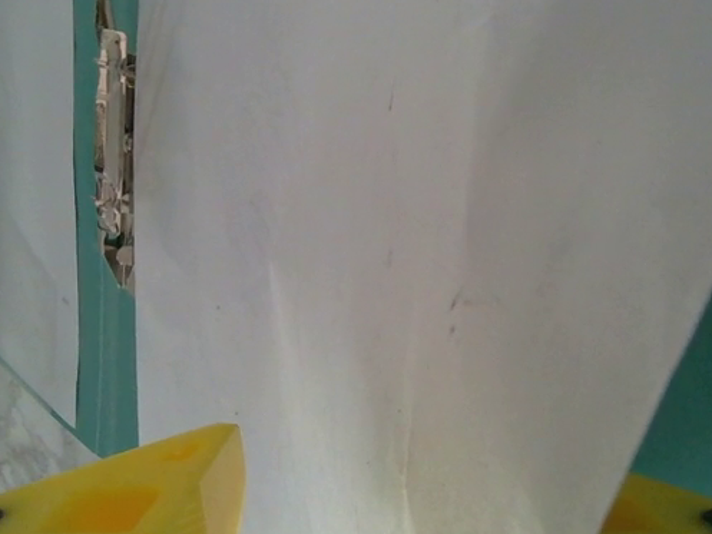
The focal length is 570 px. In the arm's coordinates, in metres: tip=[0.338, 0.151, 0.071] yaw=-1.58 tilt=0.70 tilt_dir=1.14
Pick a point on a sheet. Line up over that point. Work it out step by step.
Sheet: pixel (459, 138)
Going straight down, the gripper lands at: (494, 356)
Gap right in the image ≈ -0.012 m
Gap up in the image ≈ 0.052 m
Image right, in the arm's axes = (cos(yaw), sin(yaw)) = (cos(-1.58), sin(-1.58)) = (-0.009, -1.000)
Image up, in the arm's axes = (-sin(yaw), cos(yaw)) = (1.000, -0.009)
Move = gap right × image right + gap up × image up = -0.012 × (-0.009, -1.000) + 0.052 × (1.000, -0.009) = (0.052, 0.012) m
Goal = tip + move = (0.338, 0.151) + (0.052, 0.012) = (0.390, 0.163) m
Length of the move = √(0.052² + 0.012²) = 0.053 m
Lined up already (within 0.02 m)? 0.053 ≥ 0.02, so no
